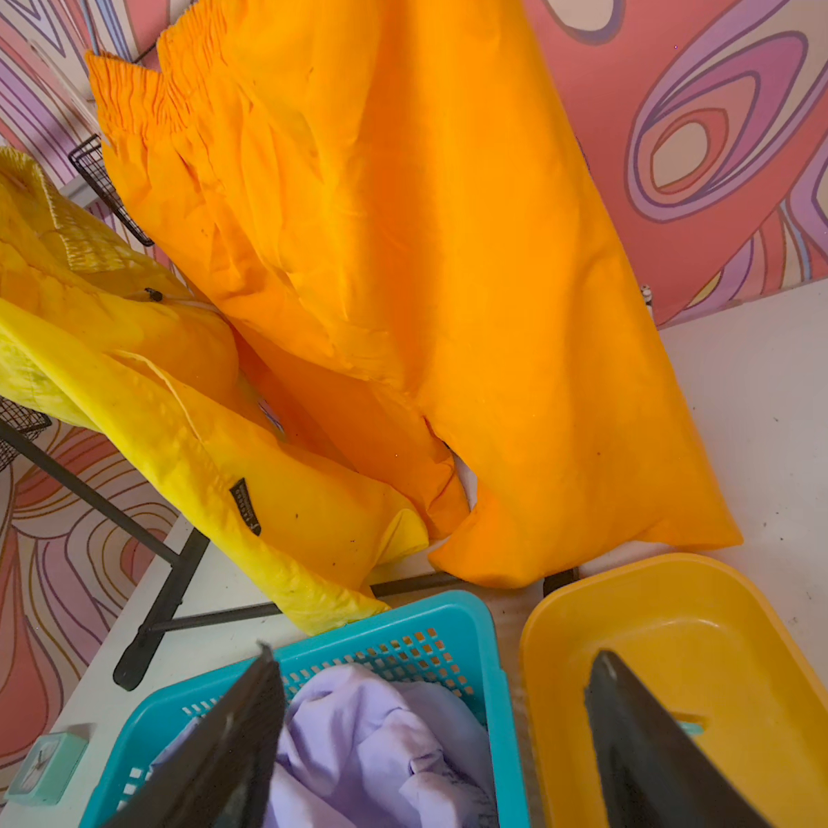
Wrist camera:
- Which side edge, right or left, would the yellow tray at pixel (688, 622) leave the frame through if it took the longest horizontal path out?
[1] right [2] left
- 2
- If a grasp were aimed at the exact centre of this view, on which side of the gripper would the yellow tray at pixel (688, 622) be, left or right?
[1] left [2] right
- 2
